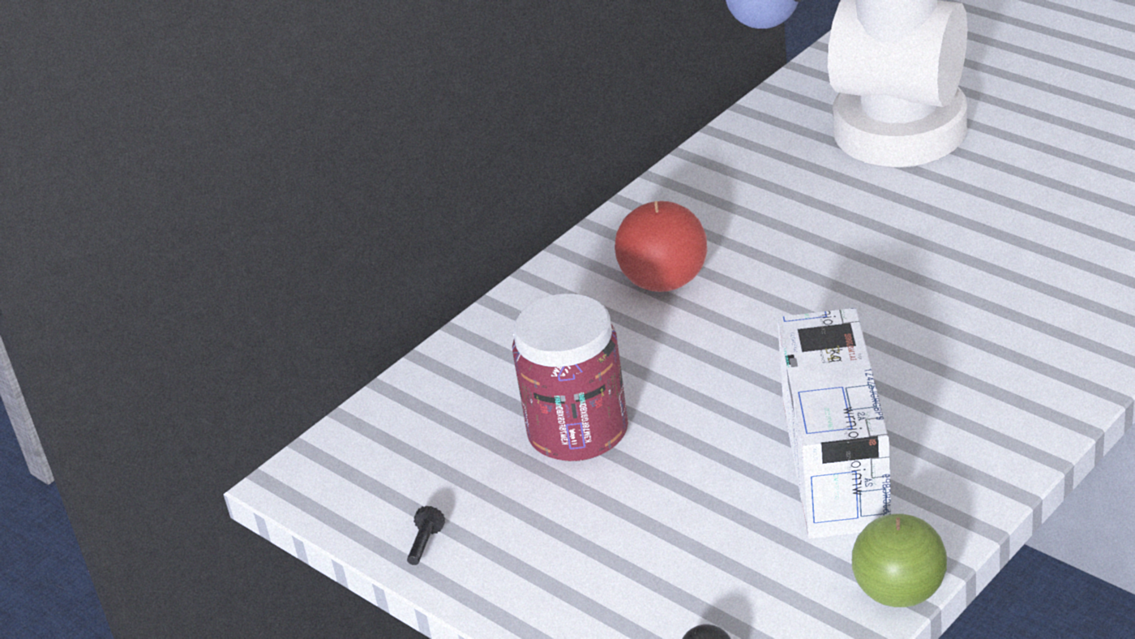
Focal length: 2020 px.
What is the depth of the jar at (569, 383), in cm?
160.9
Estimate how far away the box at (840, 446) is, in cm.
160.3
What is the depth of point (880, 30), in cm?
182.6
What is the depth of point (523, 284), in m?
1.816
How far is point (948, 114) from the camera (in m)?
1.886
